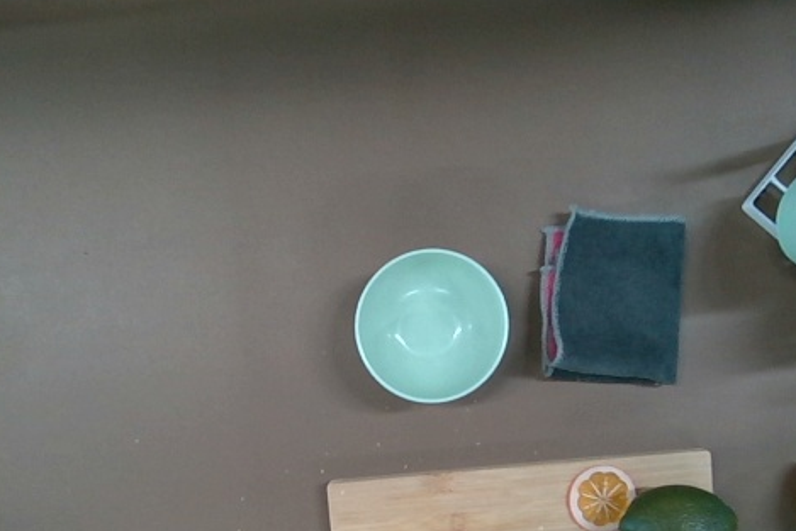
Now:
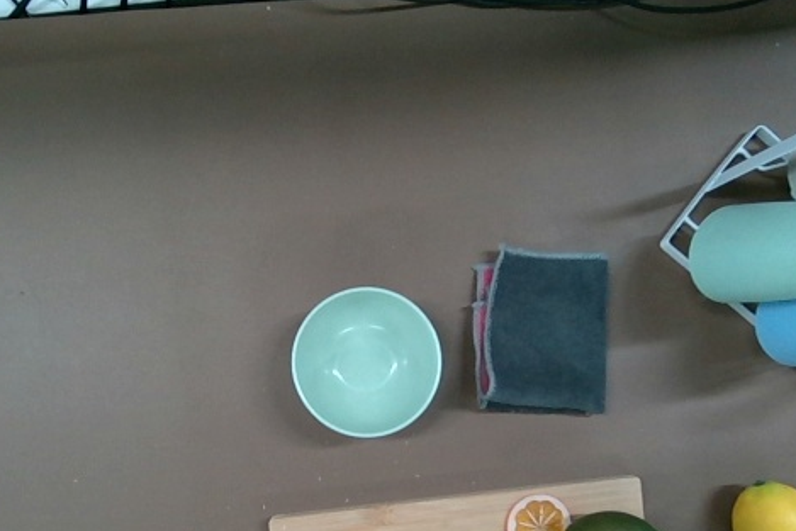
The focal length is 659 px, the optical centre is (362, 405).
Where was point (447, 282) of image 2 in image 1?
[514, 245]
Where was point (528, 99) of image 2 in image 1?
[606, 51]
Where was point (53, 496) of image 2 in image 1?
[115, 455]
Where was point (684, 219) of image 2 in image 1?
[771, 179]
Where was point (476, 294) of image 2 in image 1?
[544, 258]
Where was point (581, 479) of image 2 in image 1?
[648, 451]
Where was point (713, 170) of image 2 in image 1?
out of view
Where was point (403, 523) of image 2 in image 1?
[462, 491]
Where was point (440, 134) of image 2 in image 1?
[511, 89]
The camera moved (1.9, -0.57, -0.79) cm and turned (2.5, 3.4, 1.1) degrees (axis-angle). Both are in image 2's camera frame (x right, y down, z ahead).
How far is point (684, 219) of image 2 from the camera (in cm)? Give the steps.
In image 1: (771, 179)
Lens distortion: small
With the camera's turn undone = (771, 179) rotated by (-2.5, -3.4, -1.1) degrees = (710, 211)
Parallax in x = 710 - 684 = 26 px
Pixels from centre = 710 - 362 = 348 px
Depth = (focal length × move right - pixels from centre × move ahead) / parallax = (659 × 1.9 - 348 × (-0.79)) / 26 = (1252.1 - (-274.92)) / 26 = 1527.02 / 26 = 58.7 cm
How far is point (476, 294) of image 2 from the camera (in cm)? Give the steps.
In image 1: (544, 258)
Lens distortion: small
With the camera's turn undone = (544, 258) rotated by (-2.5, -3.4, -1.1) degrees = (499, 287)
Parallax in x = 499 - 476 = 23 px
Pixels from centre = 499 - 362 = 137 px
Depth = (focal length × move right - pixels from centre × move ahead) / parallax = (659 × 1.9 - 137 × (-0.79)) / 23 = (1252.1 - (-108.23)) / 23 = 1360.33 / 23 = 59.1 cm
